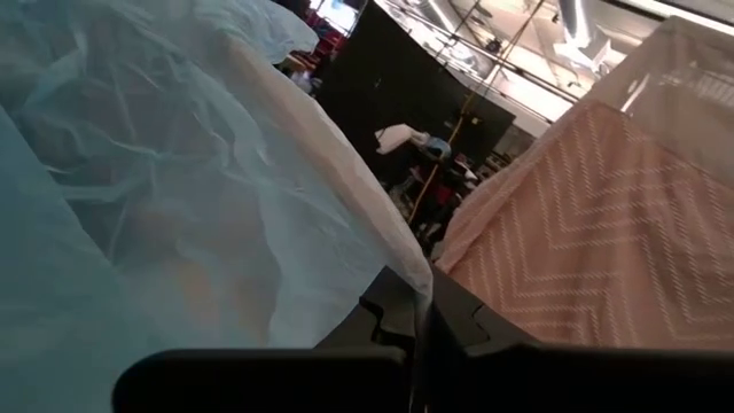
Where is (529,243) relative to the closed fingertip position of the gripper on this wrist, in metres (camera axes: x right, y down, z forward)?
(0.440, 0.082, 0.941)

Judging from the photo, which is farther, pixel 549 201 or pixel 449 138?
pixel 449 138

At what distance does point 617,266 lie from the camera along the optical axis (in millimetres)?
923

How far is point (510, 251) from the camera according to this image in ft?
3.499

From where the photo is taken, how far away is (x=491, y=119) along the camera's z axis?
8.482 feet

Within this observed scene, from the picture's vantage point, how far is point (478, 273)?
1.101 m

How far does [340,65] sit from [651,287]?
2.935 metres

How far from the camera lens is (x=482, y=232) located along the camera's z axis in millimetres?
1110

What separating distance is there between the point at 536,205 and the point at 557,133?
0.210 meters

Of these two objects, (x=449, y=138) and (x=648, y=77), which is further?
(x=449, y=138)

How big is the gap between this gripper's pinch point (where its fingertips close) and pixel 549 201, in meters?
1.045

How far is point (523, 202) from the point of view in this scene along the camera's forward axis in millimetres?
1061

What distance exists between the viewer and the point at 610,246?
934 mm

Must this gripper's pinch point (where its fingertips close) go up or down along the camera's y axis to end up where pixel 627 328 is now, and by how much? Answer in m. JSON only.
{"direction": "down", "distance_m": 0.278}

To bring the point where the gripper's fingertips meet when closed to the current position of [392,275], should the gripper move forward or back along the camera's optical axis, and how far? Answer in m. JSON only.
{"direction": "back", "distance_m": 0.019}

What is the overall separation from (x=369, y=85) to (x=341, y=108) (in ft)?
1.085

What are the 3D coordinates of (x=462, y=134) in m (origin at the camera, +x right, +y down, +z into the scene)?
(0.665, -0.526, 2.666)

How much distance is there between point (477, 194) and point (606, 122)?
40.6cm

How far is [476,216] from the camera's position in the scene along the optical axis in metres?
1.145

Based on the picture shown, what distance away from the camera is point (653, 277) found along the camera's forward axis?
89.8 cm

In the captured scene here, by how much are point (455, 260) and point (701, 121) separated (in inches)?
27.53

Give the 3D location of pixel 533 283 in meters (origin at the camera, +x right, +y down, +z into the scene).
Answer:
(0.457, 0.212, 1.034)

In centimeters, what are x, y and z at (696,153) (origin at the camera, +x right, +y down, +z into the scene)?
(78.6, -13.2, 88.5)

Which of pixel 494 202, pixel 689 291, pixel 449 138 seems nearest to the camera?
pixel 689 291

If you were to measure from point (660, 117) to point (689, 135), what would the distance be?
0.254 feet

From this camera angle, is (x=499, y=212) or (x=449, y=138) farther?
(x=449, y=138)

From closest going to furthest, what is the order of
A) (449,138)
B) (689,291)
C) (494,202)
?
1. (689,291)
2. (494,202)
3. (449,138)
